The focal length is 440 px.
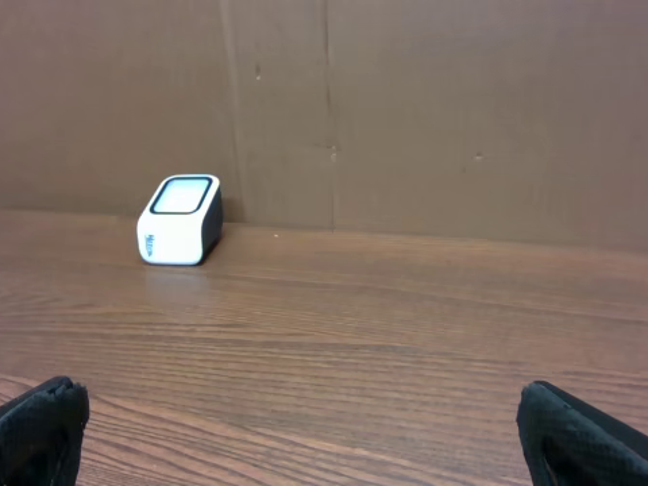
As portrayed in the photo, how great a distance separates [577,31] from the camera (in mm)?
484

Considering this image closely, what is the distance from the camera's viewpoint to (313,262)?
56.8 cm

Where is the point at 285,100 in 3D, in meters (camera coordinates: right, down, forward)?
(-0.053, -0.197, 0.603)

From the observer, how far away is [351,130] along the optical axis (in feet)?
1.958

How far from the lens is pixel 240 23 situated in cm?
57.6

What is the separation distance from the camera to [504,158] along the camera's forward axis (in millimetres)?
561

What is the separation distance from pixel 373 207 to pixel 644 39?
0.357 meters

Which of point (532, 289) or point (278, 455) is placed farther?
point (532, 289)

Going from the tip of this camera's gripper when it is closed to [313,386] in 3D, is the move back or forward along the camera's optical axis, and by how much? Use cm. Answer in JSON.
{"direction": "forward", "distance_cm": 26.7}

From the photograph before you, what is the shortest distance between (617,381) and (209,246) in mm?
470

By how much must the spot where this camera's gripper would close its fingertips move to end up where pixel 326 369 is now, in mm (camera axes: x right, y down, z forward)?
(5, 75, 287)

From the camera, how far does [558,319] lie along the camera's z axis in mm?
435

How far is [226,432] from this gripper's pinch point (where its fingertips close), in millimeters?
260

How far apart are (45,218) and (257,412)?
643 mm

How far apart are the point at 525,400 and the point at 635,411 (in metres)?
0.314

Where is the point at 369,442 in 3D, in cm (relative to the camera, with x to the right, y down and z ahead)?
(3.2, 14.1, 31.1)

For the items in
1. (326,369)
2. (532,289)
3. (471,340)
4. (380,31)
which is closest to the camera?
(326,369)

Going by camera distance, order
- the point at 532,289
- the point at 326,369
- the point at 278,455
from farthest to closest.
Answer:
the point at 532,289, the point at 326,369, the point at 278,455

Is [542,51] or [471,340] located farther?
[542,51]

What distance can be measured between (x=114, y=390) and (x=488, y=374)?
31.5 cm

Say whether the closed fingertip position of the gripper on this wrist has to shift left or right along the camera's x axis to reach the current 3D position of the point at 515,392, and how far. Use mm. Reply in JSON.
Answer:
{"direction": "right", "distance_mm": 154}

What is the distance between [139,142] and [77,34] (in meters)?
0.181

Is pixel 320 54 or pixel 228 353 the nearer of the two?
pixel 228 353

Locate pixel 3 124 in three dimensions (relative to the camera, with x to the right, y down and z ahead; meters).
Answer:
(-0.591, -0.218, 0.781)

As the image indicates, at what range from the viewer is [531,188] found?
567mm

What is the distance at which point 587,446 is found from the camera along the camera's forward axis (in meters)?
0.074

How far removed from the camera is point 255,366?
387mm
